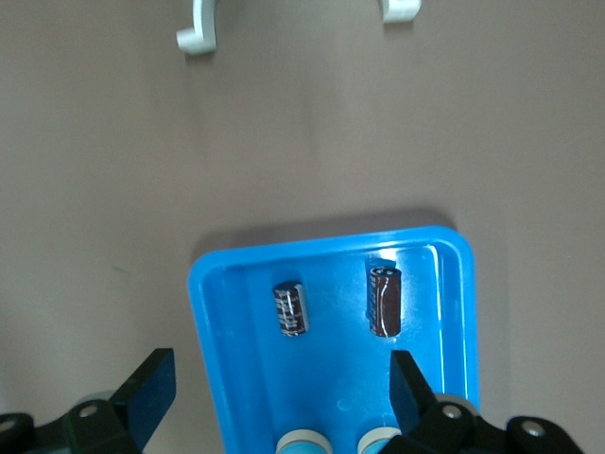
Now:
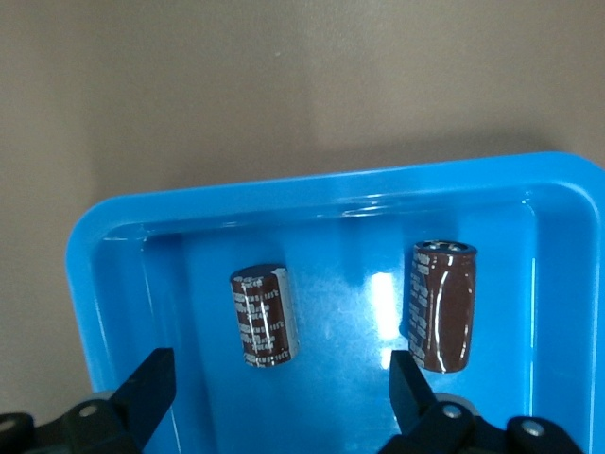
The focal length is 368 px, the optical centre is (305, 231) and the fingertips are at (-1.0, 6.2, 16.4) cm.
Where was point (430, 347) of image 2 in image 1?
[378, 324]
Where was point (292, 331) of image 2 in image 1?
[306, 317]
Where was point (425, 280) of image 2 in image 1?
[374, 290]
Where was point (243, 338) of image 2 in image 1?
[280, 321]
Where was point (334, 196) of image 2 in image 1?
[326, 250]
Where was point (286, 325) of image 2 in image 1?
[303, 314]
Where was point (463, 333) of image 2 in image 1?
[396, 316]
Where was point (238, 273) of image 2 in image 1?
[276, 287]
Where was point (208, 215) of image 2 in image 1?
[261, 260]
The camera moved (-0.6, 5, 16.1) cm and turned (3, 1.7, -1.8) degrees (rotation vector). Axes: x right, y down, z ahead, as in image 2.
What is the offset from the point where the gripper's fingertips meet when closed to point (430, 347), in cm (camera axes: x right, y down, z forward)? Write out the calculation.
In image 1: (378, 324)
Lens distortion: small
Corrected for the turn = (378, 324) rotated by (-3, -1.7, 1.8) degrees = (364, 346)
Disparity in x = 364 - 430 = -66 px
Pixels from centre = 364 - 305 = 59 px
Depth = (focal length * move right - pixels from centre * move ahead) / disparity = (368 * (-0.6) - 59 * 16.1) / (-66) = (-220.8 - 949.9) / (-66) = -1170.7 / (-66) = 17.7 cm
Right of the camera = (x - centre x) * depth / focal length = (430 - 305) * 17.7 / 368 = 6.0 cm
Down from the camera = (y - centre y) * depth / focal length = (347 - 231) * 17.7 / 368 = 5.6 cm
From the fingertips = (right, down, depth) - fingertips = (6.0, 5.6, 17.7) - (-1.0, 6.2, 16.4) = (7.0, -0.6, 1.3) cm
Between the fingers? no
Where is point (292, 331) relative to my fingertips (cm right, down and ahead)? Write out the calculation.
In image 1: (306, 317)
Lens distortion: small
Corrected for the turn = (306, 317) rotated by (-3, -1.7, 1.8) degrees = (292, 337)
Disparity in y = 337 - 331 = 6 px, too small to triangulate
Depth: about 18.8 cm
Right of the camera = (x - centre x) * depth / focal length = (292 - 305) * 18.8 / 368 = -0.7 cm
Down from the camera = (y - centre y) * depth / focal length = (331 - 231) * 18.8 / 368 = 5.1 cm
From the fingertips = (right, down, depth) - fingertips = (-0.7, 5.1, 18.8) - (-1.0, 6.2, 16.4) = (0.3, -1.1, 2.4) cm
Between the fingers? no
